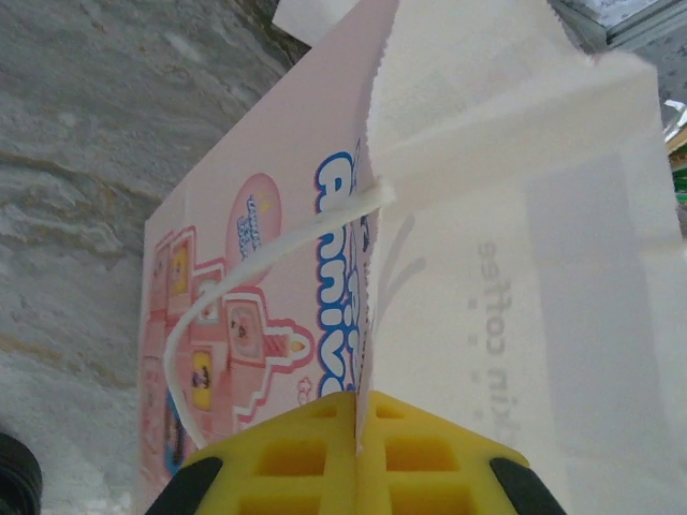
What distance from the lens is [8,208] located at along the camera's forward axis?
0.29m

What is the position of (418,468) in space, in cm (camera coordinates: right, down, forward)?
(1.2, 3.5, 7.1)

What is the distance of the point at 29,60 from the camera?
0.30 m

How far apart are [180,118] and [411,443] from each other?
1.163 feet

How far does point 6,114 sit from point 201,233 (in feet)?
0.86

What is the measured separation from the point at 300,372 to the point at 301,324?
0.033 feet

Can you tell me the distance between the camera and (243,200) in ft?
0.38

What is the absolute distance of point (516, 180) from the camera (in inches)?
5.80

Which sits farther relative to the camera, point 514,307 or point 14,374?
point 14,374

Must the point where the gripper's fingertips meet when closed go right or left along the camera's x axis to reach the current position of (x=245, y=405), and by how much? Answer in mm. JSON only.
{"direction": "left", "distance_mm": 28}

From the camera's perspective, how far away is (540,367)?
0.15 meters

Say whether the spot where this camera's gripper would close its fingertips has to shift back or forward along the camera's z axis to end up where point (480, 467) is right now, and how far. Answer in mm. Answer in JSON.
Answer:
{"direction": "back", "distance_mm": 33}

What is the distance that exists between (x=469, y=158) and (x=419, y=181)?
0.02 meters

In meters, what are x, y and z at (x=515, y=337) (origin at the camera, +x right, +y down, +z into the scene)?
(0.062, 0.029, 0.155)

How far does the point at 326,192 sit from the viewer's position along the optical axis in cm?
8.4

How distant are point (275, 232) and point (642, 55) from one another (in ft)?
3.01

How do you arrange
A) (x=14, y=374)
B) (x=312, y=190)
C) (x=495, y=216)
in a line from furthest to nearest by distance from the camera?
(x=14, y=374) → (x=495, y=216) → (x=312, y=190)

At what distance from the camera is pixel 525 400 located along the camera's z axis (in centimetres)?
15.2

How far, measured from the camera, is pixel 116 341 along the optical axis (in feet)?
1.02

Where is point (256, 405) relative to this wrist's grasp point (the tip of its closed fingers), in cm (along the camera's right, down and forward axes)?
(-2.4, 0.2, 1.2)

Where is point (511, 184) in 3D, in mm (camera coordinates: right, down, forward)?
(57, -26, 148)

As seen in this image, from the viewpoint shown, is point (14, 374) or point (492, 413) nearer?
point (492, 413)

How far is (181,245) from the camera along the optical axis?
15.6cm

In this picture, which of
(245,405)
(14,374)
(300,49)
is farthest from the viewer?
(300,49)

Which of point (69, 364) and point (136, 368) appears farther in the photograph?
point (136, 368)

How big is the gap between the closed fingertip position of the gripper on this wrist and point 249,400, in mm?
31

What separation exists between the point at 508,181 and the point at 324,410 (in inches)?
4.21
